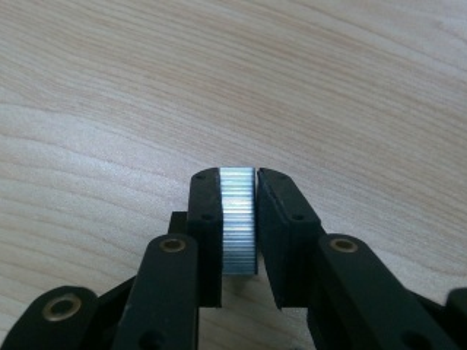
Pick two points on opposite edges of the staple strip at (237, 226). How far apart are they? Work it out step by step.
Physical span ≈ 3.1 cm
Edge pixels: (236, 168), (238, 274)
Span in the image = √((238 − 236)² + (274 − 168)²) = 106 px
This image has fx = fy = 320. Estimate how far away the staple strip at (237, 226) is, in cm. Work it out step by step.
Distance = focal length × physical span / span in the image = 320 × 3.1 / 106 = 9.4 cm
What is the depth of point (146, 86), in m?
0.130
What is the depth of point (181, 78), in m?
0.130
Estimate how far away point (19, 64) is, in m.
0.135
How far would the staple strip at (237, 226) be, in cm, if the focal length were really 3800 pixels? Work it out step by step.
Distance = focal length × physical span / span in the image = 3800 × 3.1 / 106 = 111.1 cm
